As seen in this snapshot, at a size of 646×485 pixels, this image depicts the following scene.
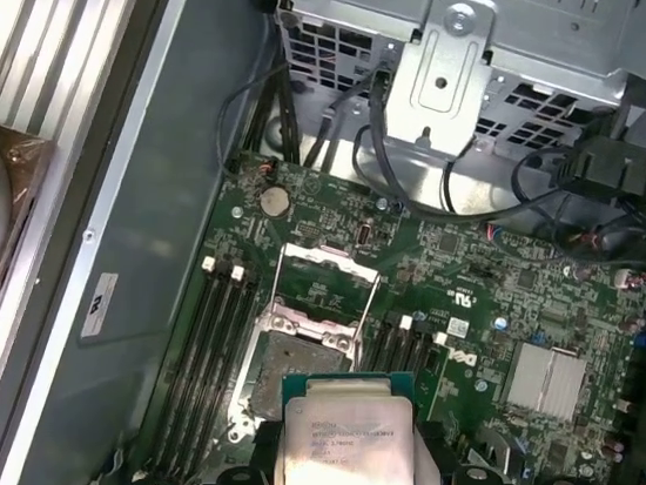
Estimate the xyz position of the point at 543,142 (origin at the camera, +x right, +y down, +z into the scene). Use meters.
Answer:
(0.150, -0.068, 0.318)

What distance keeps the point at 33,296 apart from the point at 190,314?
5.93 inches

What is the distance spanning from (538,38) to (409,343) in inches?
7.63

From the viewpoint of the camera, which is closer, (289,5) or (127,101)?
(127,101)

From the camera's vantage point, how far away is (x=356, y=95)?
33.9 cm

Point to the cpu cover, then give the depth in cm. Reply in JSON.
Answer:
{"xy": [355, 269], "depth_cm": 31.7}

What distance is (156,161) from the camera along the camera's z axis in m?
0.21

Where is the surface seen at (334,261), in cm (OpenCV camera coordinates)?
(0.8, 1.3, 32.0)

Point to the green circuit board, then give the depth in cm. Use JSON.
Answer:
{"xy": [480, 276], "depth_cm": 31.8}

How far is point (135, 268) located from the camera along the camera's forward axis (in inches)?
9.36

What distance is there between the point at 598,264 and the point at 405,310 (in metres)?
0.13

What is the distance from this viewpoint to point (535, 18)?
251 mm

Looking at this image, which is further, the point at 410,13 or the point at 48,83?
the point at 48,83

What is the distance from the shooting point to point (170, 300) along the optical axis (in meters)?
0.30

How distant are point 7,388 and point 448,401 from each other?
25.1cm

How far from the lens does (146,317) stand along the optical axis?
0.885ft

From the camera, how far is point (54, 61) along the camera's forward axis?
0.37m

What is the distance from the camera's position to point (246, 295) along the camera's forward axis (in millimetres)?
315

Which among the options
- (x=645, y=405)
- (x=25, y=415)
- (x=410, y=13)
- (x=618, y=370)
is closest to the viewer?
(x=25, y=415)
